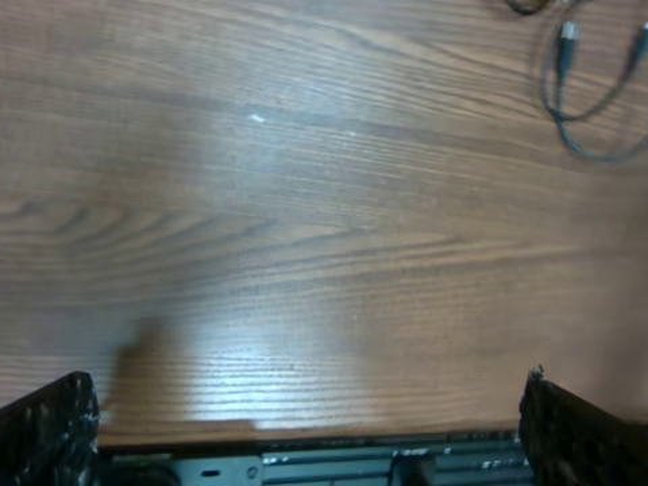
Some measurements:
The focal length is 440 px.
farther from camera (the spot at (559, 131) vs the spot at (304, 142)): The spot at (559, 131).
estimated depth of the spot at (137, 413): 368 millimetres.
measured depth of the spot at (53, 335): 337 millimetres.
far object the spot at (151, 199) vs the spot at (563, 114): The spot at (563, 114).
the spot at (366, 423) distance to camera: 429 millimetres.
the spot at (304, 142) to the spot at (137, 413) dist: 269 millimetres.
